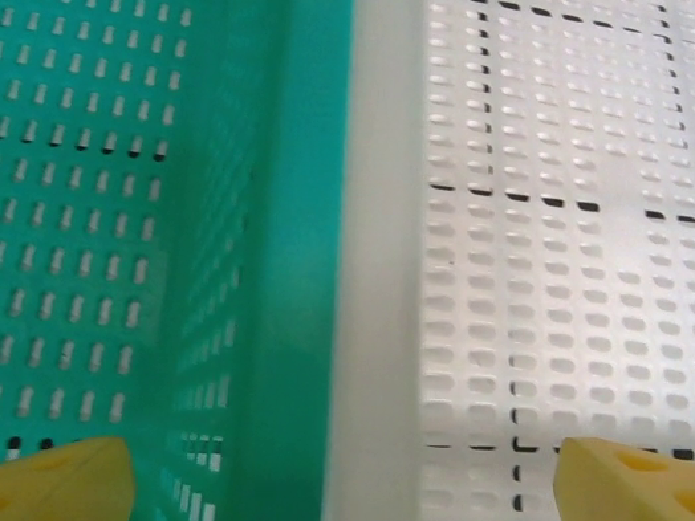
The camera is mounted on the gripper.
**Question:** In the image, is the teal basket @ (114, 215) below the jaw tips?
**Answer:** No

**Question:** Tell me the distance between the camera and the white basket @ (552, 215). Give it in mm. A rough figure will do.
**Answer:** Approx. 213 mm

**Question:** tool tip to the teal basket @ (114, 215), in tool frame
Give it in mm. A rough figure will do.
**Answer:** 79 mm left / 9 mm up / 101 mm forward

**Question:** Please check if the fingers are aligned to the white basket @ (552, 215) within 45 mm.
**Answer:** No

